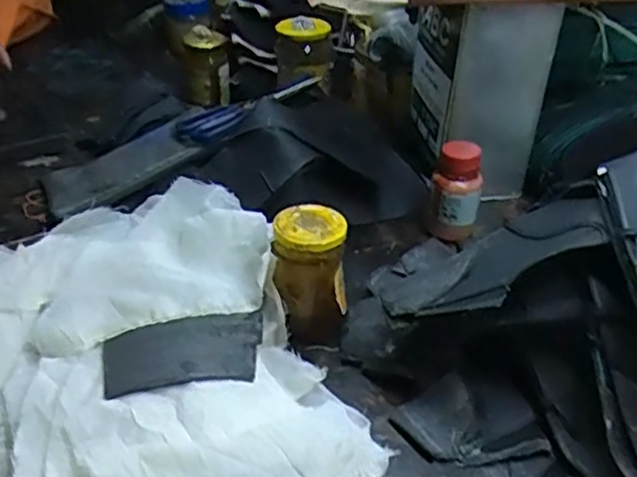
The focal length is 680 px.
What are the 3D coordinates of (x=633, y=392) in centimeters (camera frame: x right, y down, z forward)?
(20.2, 9.9, 43.6)

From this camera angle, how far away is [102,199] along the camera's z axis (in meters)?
0.747

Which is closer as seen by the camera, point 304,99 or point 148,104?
point 304,99

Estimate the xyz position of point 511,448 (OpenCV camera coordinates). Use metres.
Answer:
(0.137, 0.149, 0.481)

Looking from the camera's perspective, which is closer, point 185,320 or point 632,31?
point 185,320

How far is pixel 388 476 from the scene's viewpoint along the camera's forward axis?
464 millimetres

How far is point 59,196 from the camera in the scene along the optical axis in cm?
76.1

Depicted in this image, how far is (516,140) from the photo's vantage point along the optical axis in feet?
2.391

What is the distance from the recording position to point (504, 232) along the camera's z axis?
0.528 metres

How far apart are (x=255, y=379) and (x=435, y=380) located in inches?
5.69

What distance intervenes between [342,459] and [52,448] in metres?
0.187

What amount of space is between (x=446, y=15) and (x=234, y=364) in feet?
1.361

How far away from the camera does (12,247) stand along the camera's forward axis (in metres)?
0.683

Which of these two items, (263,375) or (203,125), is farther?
(203,125)

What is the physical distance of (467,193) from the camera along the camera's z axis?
26.41 inches

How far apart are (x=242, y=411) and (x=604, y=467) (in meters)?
0.249

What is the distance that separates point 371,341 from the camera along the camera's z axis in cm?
56.6

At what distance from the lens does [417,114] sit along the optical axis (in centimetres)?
79.2

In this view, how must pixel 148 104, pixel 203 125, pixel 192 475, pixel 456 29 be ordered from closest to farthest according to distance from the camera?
pixel 192 475, pixel 456 29, pixel 203 125, pixel 148 104

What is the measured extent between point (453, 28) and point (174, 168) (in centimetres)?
32.1

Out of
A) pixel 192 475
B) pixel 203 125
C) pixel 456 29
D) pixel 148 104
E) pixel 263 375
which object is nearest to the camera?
pixel 192 475

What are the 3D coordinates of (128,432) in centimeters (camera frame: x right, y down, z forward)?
(-12.2, 12.4, 43.5)

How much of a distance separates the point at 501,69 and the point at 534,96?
54mm
